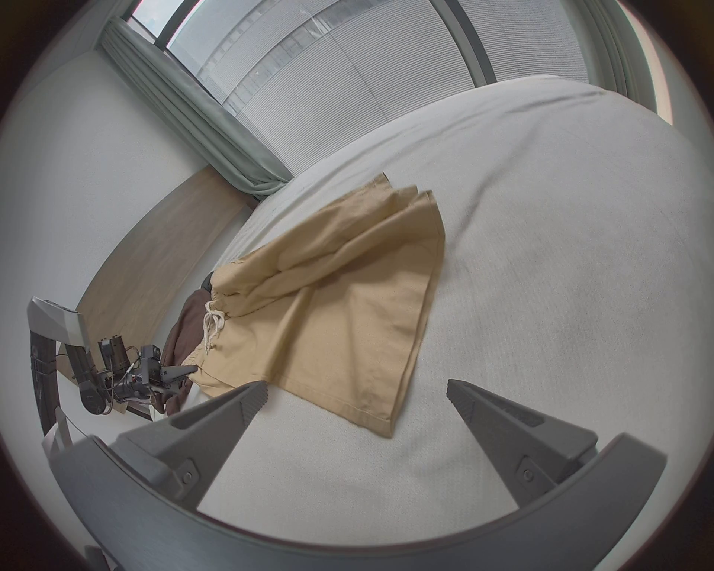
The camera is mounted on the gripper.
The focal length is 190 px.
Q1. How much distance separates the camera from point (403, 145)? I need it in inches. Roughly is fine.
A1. Depth: 16 inches.

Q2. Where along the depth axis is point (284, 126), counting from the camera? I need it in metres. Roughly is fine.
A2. Point (284, 126) sits about 0.94 metres away.

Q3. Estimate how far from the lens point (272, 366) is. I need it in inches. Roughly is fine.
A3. Maybe 7 inches.

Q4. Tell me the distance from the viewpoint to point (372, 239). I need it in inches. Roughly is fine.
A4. Close to 7 inches.

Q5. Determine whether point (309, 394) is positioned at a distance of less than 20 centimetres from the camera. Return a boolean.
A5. true

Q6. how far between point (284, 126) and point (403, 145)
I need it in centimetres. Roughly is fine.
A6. Close to 101 centimetres.

